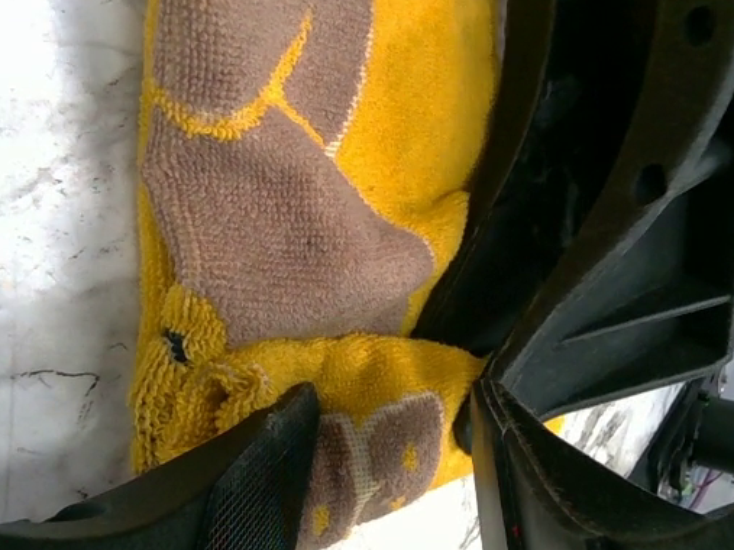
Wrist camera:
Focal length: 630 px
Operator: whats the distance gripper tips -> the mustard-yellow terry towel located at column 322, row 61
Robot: 3.0in
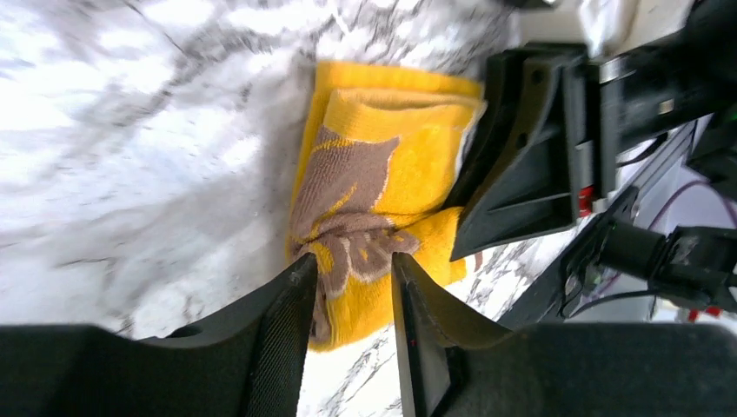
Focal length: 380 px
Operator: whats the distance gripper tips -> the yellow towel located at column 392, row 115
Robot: 2.6in
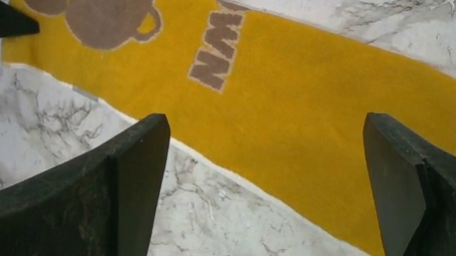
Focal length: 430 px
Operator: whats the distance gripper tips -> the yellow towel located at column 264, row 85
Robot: 7.1in
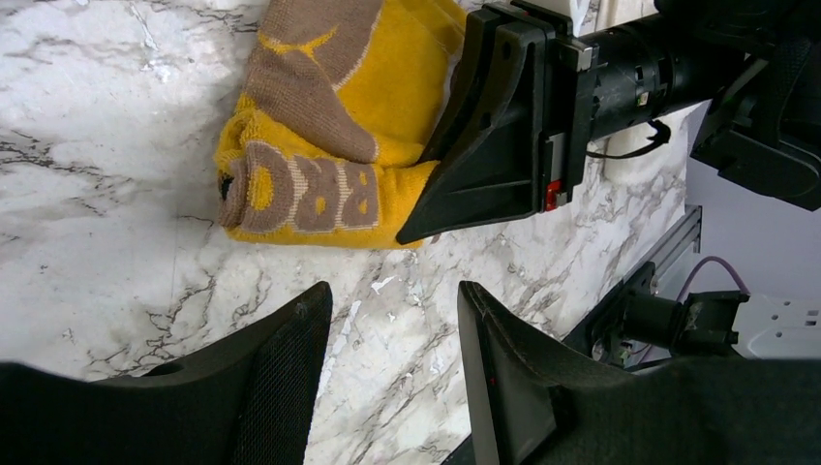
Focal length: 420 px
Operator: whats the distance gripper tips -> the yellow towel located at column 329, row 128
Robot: 3.6in
